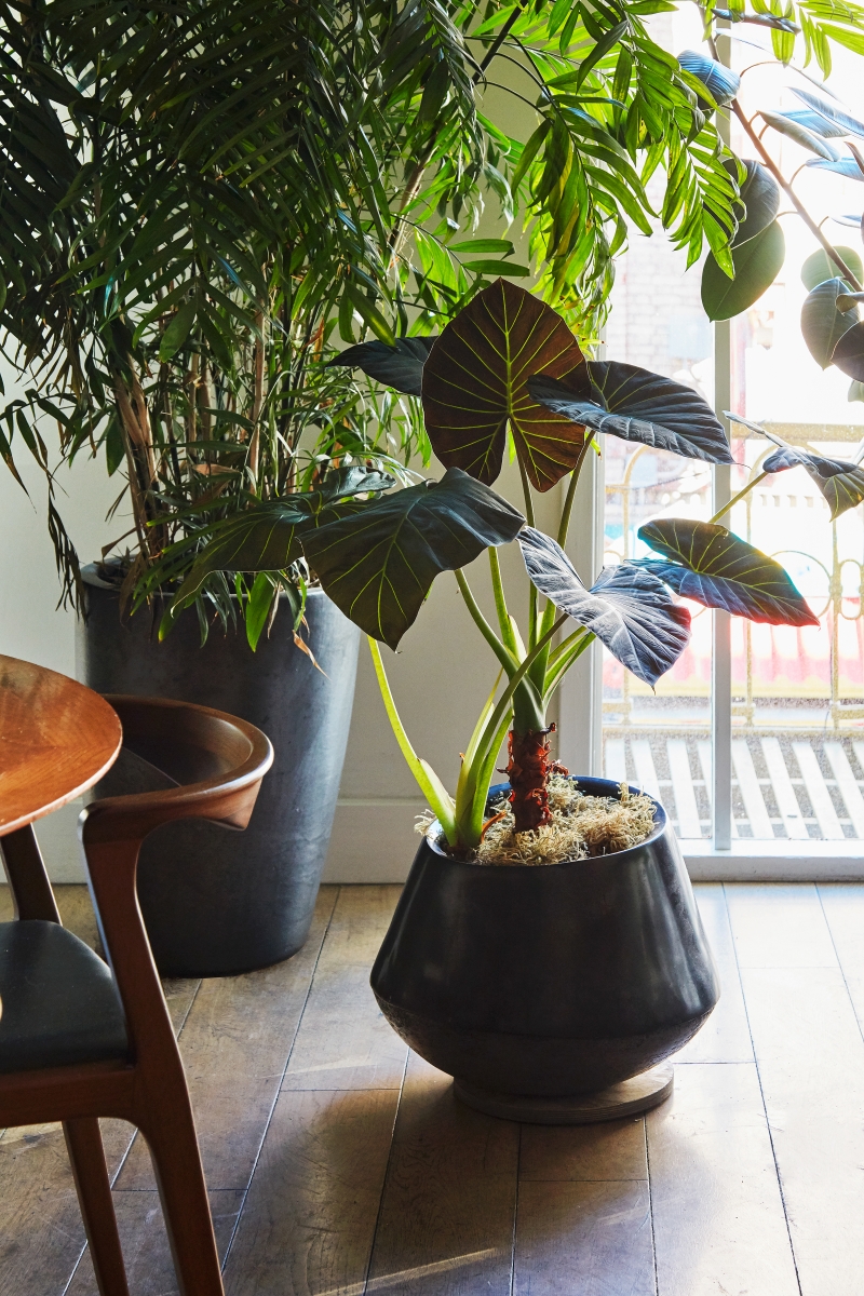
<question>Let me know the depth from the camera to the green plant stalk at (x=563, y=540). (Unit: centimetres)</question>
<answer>About 213 cm.</answer>
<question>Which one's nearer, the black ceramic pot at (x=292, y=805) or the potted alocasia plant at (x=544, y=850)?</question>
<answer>The potted alocasia plant.</answer>
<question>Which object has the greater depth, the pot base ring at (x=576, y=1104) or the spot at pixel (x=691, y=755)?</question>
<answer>The spot at pixel (x=691, y=755).</answer>
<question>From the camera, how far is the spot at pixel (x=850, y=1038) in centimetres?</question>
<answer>About 236 cm.</answer>
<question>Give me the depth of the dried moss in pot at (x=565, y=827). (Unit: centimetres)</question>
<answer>About 220 cm.</answer>
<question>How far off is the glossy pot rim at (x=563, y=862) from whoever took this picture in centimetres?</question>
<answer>About 209 cm.</answer>
